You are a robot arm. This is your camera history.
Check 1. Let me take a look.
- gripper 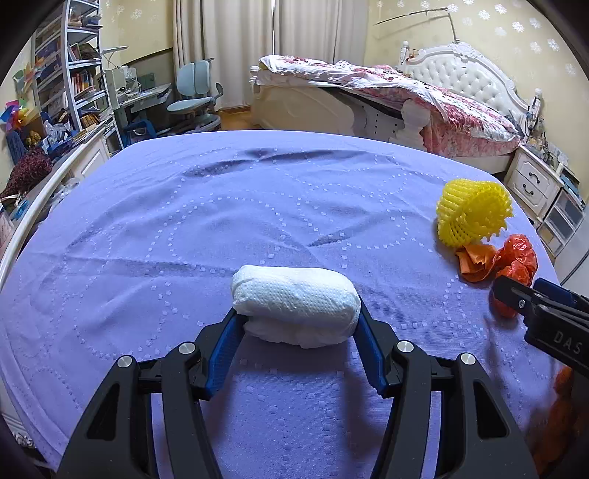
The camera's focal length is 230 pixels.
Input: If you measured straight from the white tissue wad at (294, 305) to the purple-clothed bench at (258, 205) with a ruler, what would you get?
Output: 127 millimeters
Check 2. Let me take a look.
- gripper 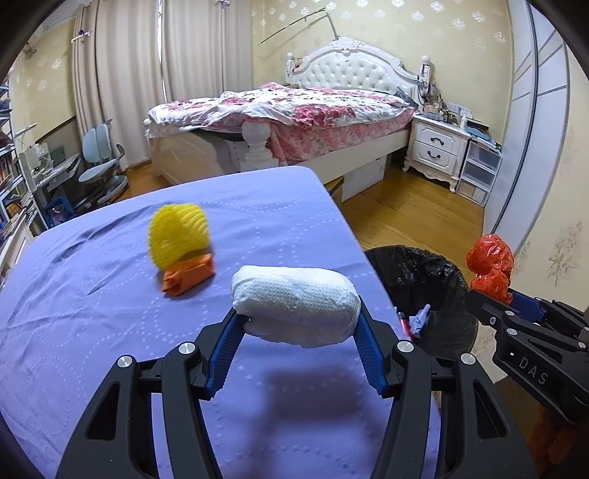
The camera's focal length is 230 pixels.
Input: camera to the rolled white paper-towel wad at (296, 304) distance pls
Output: 92 millimeters
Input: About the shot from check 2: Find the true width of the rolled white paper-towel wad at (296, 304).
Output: 57 millimeters
